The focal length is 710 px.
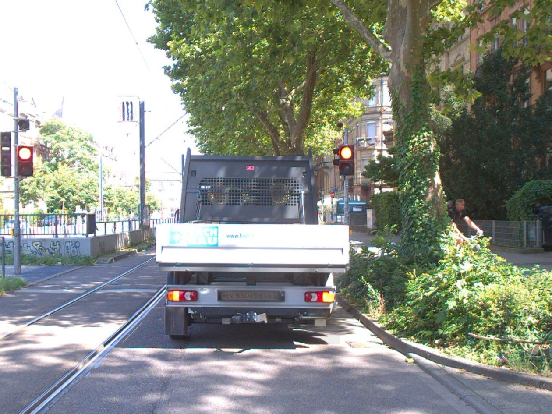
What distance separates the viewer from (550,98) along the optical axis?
1148 inches

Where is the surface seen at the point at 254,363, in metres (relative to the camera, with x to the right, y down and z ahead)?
(-0.22, 1.57, 7.40)

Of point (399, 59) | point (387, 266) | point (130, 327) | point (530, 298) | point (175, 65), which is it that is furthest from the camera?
point (175, 65)

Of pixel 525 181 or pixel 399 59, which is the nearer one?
pixel 399 59

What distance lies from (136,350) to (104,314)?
2847 mm

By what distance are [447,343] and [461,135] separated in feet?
68.6

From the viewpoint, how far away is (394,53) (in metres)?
13.1

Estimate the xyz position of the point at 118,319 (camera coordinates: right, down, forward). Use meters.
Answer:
(-2.30, 1.57, 10.25)

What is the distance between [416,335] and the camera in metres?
8.38

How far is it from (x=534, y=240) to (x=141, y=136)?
811 inches

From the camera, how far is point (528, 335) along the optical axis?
7149mm

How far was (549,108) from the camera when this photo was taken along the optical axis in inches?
1167

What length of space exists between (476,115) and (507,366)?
21681mm

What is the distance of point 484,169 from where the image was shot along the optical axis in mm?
28814

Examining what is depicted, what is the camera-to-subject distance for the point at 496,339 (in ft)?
23.5

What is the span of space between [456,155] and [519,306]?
70.5ft

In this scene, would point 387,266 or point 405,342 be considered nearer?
point 405,342

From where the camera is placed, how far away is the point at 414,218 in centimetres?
1267

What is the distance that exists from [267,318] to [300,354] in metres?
1.08

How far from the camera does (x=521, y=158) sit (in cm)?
2644

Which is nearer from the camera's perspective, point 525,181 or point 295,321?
point 295,321

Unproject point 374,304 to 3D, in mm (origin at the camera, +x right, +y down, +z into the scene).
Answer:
(1484, 1395, 10676)

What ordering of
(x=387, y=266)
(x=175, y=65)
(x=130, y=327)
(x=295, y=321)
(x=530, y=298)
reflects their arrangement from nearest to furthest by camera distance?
(x=530, y=298) < (x=295, y=321) < (x=130, y=327) < (x=387, y=266) < (x=175, y=65)
